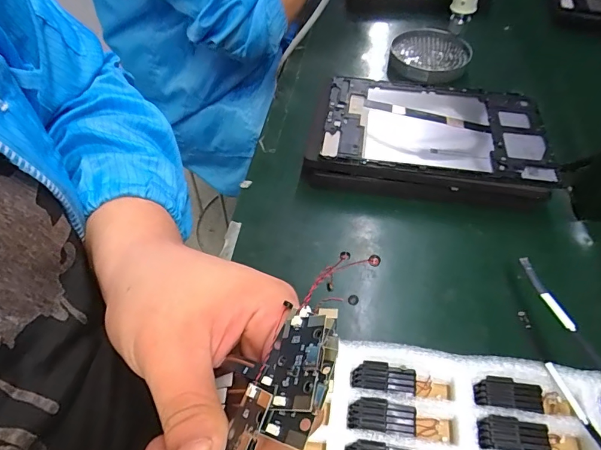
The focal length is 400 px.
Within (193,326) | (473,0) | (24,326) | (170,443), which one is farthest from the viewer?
(473,0)

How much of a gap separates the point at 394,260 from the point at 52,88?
314mm

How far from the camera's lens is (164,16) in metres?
0.672

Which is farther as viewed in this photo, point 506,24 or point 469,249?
point 506,24

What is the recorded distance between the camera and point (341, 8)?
0.717m

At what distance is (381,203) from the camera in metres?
0.434

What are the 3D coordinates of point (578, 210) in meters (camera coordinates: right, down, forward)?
(0.301, -0.015, 0.435)

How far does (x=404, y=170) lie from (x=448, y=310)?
0.143 meters

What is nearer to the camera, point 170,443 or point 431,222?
point 170,443

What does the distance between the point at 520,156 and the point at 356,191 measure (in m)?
0.172

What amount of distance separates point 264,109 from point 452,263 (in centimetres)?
48.7

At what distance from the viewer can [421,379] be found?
0.274m

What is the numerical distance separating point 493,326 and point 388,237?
12.3cm

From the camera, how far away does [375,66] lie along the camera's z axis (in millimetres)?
611

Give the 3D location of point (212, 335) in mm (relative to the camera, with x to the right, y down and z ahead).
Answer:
(-38, 47, 173)

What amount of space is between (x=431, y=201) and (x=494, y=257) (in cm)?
8.5

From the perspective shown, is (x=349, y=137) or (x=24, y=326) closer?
(x=24, y=326)

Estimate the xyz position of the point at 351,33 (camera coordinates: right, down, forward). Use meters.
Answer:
(0.089, -0.332, 0.698)

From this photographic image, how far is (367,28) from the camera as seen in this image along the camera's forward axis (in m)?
0.688

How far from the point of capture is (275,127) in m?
0.513

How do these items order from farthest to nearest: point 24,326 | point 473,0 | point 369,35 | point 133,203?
point 369,35 → point 473,0 → point 133,203 → point 24,326

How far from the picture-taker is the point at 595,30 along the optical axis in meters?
0.756

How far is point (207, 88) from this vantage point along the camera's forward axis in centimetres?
76.0
